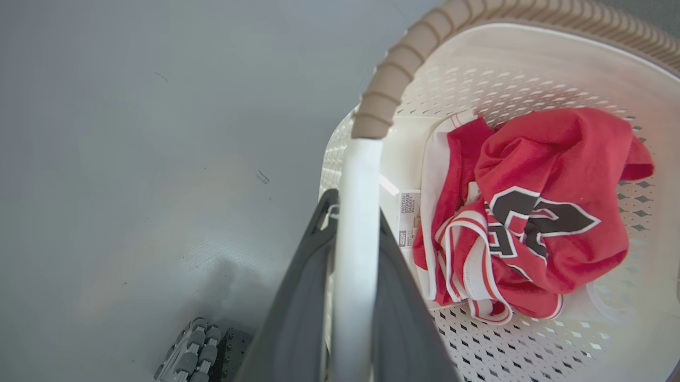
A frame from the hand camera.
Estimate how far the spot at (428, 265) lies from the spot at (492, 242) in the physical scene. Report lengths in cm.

About 5.7cm

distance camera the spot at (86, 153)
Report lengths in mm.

About 337mm

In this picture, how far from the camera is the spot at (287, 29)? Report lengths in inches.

About 15.3in

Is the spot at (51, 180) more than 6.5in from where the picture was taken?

Yes

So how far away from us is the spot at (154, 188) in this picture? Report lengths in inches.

About 14.5in

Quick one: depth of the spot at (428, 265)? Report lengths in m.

About 0.211m

